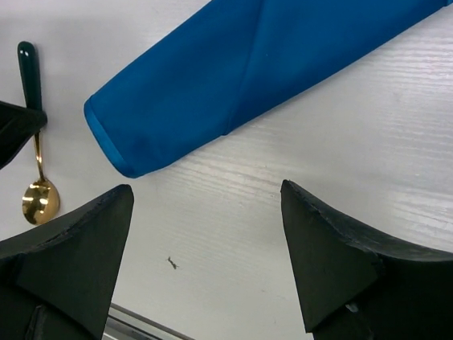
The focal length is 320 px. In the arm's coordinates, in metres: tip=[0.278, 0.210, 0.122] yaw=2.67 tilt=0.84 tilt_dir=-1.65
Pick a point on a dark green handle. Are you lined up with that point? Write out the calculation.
Dark green handle: at (26, 52)
Going straight down, the gripper lands at: (261, 161)
Offset right in the image ~ -0.222 m
Offset up in the image ~ 0.096 m
Image right, in the arm's axes = (cos(yaw), sin(yaw)) = (cos(2.67), sin(2.67)) = (-0.891, 0.454)
Image up, in the arm's axes = (-sin(yaw), cos(yaw)) = (-0.454, -0.891)
Move = offset right * image right + offset up * image up = -0.222 * (-0.891, 0.454) + 0.096 * (-0.454, -0.891) = (0.154, -0.186) m
New position = tip + move = (0.278, 0.210) + (0.154, -0.186) = (0.432, 0.024) m
Length of the move = sqrt(0.154**2 + (-0.186)**2) = 0.241 m
Lined up (within 0.02 m)? 0.241 >= 0.02, so no
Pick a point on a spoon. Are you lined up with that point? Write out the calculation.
Spoon: at (41, 199)
Going straight down, the gripper lands at: (261, 161)
Offset right in the image ~ -0.229 m
Offset up in the image ~ -0.049 m
Image right, in the arm's axes = (cos(yaw), sin(yaw)) = (cos(2.67), sin(2.67)) = (-0.891, 0.454)
Image up, in the arm's axes = (-sin(yaw), cos(yaw)) = (-0.454, -0.891)
Move = offset right * image right + offset up * image up = -0.229 * (-0.891, 0.454) + (-0.049) * (-0.454, -0.891) = (0.226, -0.060) m
New position = tip + move = (0.278, 0.210) + (0.226, -0.060) = (0.504, 0.150) m
Length of the move = sqrt(0.226**2 + (-0.060)**2) = 0.234 m
Lined up (within 0.02 m)? 0.234 >= 0.02, so no
